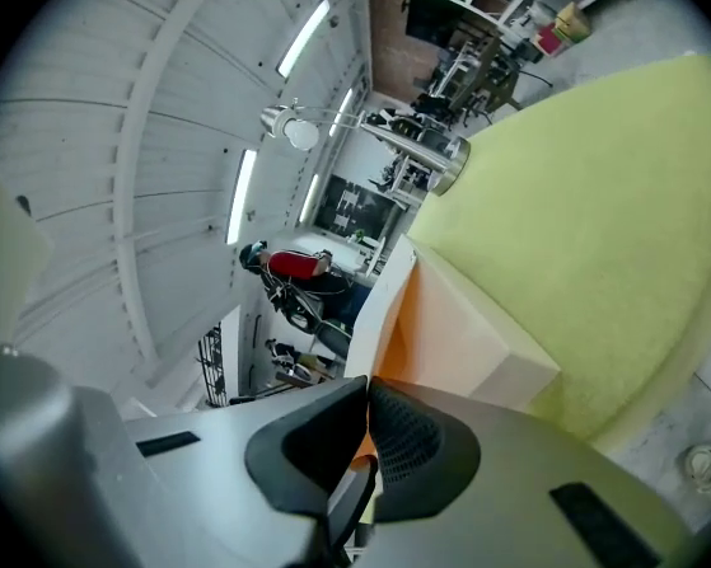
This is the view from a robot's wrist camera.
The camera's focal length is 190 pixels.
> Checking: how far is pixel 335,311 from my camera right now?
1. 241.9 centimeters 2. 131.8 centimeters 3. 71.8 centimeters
2. 131.8 centimeters
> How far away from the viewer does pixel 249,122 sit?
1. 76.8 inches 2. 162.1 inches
1. 76.8 inches
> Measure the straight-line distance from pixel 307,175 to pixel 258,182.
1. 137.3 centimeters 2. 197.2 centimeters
2. 197.2 centimeters
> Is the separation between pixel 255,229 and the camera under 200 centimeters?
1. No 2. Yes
1. No
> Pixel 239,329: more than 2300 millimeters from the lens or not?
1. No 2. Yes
2. Yes
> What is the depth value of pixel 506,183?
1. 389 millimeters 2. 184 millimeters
2. 184 millimeters
